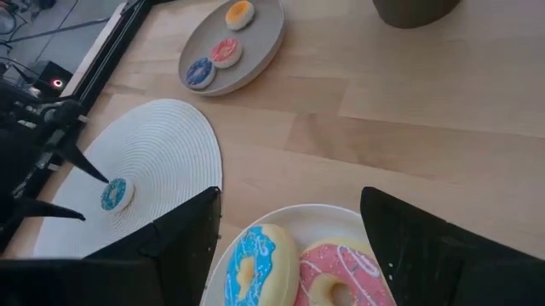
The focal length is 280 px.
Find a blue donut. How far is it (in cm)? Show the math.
Pixel: (201, 68)
Edge pixels: (188, 84), (212, 64)
Size in pixels = √((212 - 188)² + (84 - 64)²) = 31 px
Physical size ≈ 4.8 cm
Distance from the camera = focal length · physical size / size in pixels = 280 · 4.8 / 31 = 43.4 cm
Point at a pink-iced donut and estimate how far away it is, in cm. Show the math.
Pixel: (227, 49)
Edge pixels: (212, 60), (240, 46)
Size in pixels = √((240 - 212)² + (60 - 46)²) = 31 px
Physical size ≈ 4.6 cm
Distance from the camera = focal length · physical size / size in pixels = 280 · 4.6 / 31 = 41.5 cm
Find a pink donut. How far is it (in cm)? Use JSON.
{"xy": [334, 264], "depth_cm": 20.0}
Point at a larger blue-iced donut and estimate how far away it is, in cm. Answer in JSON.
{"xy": [261, 280], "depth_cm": 19.3}
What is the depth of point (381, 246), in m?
0.095
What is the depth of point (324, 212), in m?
0.233
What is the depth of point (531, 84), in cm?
21.5
